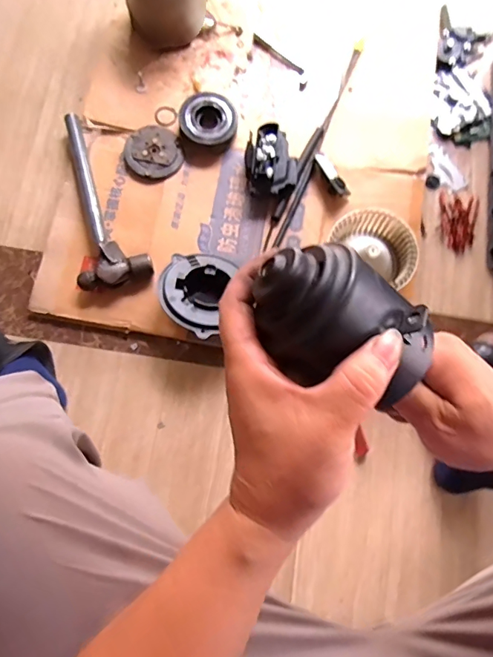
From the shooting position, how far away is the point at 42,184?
82.4 cm

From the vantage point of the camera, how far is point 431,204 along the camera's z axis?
0.85 m

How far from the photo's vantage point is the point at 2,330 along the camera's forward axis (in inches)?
30.47

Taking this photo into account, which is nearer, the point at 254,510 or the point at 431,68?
the point at 254,510

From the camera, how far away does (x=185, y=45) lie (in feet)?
2.94

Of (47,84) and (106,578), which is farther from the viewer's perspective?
(47,84)

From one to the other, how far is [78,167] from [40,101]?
18.8 centimetres

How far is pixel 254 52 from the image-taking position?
89.4 cm

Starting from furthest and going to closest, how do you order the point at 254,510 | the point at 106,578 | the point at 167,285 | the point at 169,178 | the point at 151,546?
the point at 169,178 > the point at 167,285 > the point at 151,546 > the point at 106,578 > the point at 254,510

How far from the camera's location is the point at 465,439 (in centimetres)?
26.0

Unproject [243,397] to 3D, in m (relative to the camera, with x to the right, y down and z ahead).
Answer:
(-0.001, 0.034, 0.229)

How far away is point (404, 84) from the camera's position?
89.0 cm

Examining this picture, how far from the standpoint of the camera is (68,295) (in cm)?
75.4

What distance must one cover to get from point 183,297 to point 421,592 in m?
0.58

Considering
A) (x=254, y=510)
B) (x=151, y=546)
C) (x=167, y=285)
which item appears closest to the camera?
(x=254, y=510)

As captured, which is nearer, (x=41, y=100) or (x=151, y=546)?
(x=151, y=546)

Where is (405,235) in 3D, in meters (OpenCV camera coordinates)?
(0.261, -0.153, 0.746)

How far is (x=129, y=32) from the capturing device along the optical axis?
86.9 cm

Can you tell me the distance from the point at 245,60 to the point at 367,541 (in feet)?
2.94

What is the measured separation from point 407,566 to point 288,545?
1.961 feet

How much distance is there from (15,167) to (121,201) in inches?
8.34

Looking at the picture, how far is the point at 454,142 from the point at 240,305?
0.83 m

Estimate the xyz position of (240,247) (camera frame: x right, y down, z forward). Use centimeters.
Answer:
(-1.0, -14.3, 80.0)
